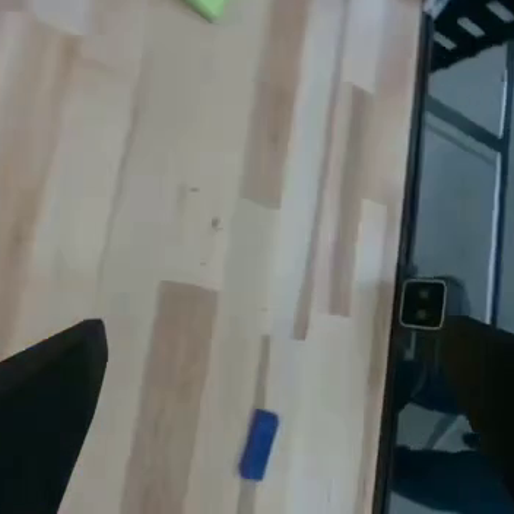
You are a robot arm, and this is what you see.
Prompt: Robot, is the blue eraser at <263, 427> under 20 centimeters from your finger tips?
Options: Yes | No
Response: No

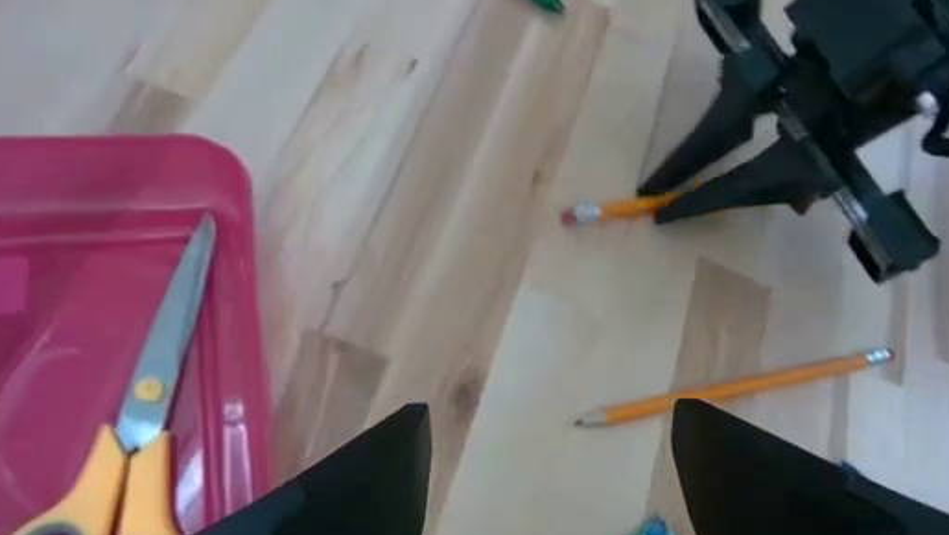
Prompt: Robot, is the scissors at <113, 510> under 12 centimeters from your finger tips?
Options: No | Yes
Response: No

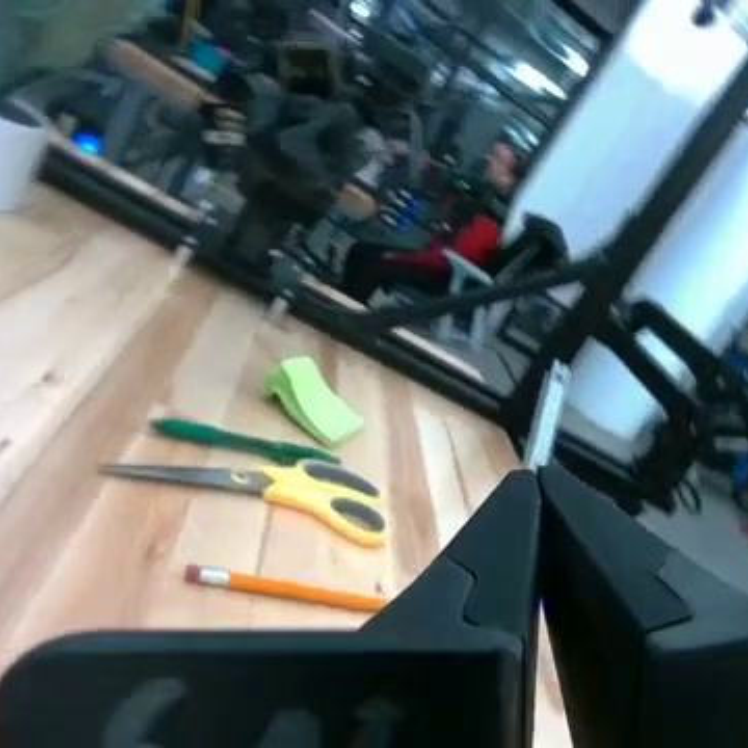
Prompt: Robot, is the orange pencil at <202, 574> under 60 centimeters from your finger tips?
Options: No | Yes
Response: Yes

